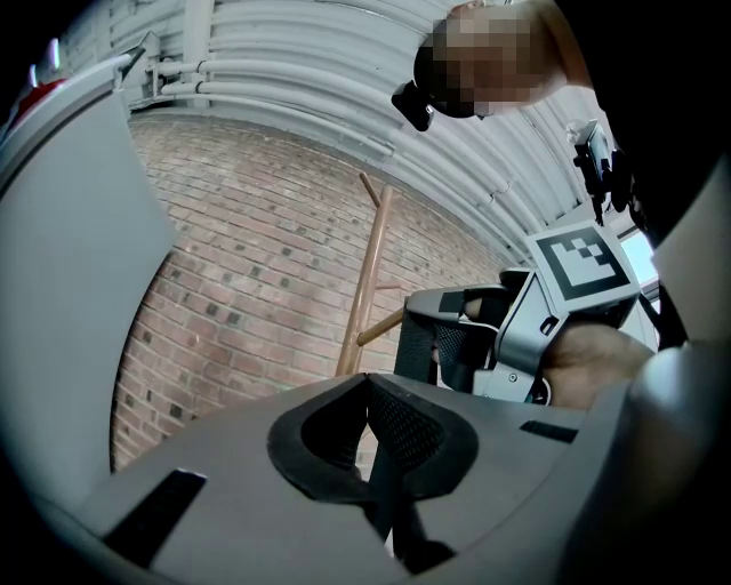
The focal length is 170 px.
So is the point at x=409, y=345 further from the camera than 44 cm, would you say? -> No.
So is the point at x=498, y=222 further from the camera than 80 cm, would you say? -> Yes.
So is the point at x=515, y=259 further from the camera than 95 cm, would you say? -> Yes.
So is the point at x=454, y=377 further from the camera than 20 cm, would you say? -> No.
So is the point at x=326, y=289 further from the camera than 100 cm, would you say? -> No.
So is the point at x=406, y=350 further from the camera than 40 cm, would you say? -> No.
